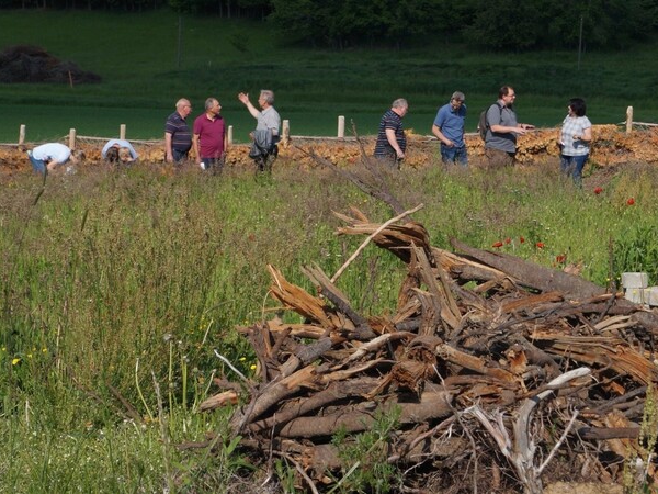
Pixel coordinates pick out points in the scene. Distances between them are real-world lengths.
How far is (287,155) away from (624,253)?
681 inches

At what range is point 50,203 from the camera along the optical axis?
11.5 meters

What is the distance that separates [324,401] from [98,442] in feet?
3.56

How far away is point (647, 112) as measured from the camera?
56160mm

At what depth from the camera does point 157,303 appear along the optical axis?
576 centimetres

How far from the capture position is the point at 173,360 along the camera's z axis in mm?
5730

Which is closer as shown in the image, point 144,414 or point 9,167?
point 144,414

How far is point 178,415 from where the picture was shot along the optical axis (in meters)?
5.11

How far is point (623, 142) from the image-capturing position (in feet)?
79.4

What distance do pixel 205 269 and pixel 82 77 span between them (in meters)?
68.9

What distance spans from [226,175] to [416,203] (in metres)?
3.90

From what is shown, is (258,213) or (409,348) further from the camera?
(258,213)

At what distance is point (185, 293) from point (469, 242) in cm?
392

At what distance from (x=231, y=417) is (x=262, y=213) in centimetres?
683

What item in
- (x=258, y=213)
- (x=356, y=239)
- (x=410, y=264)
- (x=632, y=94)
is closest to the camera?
(x=410, y=264)

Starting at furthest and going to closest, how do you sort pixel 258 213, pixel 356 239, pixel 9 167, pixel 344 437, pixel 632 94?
pixel 632 94 → pixel 9 167 → pixel 258 213 → pixel 356 239 → pixel 344 437

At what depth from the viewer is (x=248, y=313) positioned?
21.3ft

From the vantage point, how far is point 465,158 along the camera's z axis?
1670 centimetres

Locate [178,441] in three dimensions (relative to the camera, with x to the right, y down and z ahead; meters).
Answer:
(-0.60, 0.77, 4.79)

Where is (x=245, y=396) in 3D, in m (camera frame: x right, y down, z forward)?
(-0.32, 0.58, 4.65)

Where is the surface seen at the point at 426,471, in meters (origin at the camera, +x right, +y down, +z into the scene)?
(0.36, 0.83, 4.45)

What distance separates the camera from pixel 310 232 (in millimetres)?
9203

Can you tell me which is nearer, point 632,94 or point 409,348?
point 409,348
